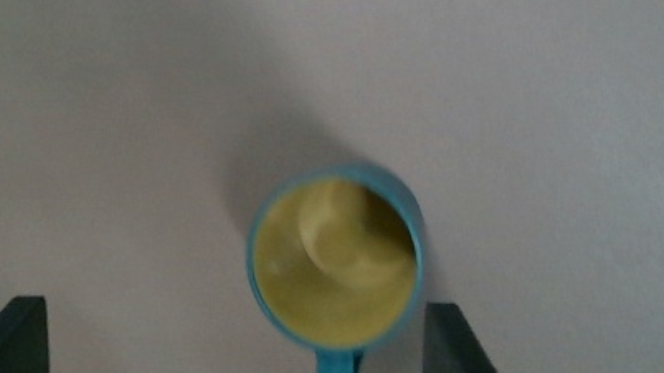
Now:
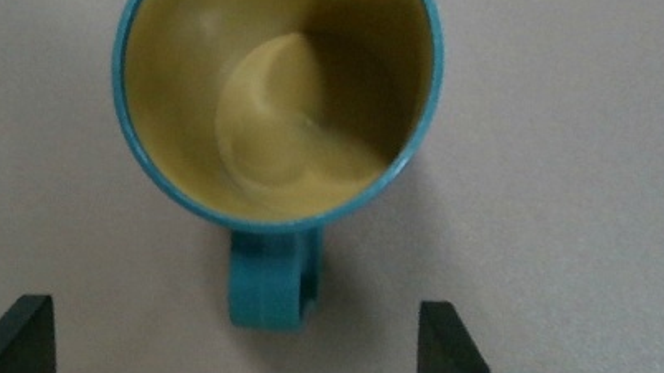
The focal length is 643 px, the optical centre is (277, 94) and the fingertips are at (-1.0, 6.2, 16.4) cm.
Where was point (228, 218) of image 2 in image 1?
[314, 344]
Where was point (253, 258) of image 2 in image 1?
[329, 362]
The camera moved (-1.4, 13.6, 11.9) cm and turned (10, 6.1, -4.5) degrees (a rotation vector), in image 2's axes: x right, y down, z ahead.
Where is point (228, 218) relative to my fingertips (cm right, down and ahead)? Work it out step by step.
In image 1: (314, 344)
Lens distortion: small
With the camera's turn undone = (314, 344) rotated by (-10, -6.1, 4.5) degrees = (219, 484)
Parallax in y = 484 − 218 = 266 px
Pixels from centre = 484 − 94 = 390 px
Depth = (focal length × move down − pixels from centre × move ahead) ÷ parallax = (643 × 13.6 − 390 × 11.9) ÷ 266 = (8744.8 − 4641) ÷ 266 = 4103.8 ÷ 266 = 15.4 cm
Right of the camera = (x − centre x) × depth ÷ focal length = (228 − 277) × 15.4 ÷ 643 = -1.2 cm
Down from the camera = (y − centre y) × depth ÷ focal length = (218 − 94) × 15.4 ÷ 643 = 3.0 cm
From the fingertips = (right, down, depth) − fingertips = (-1.2, 3.0, 15.4) − (-1.0, 6.2, 16.4) = (-0.2, -3.2, -1.0) cm
Between the fingers? no
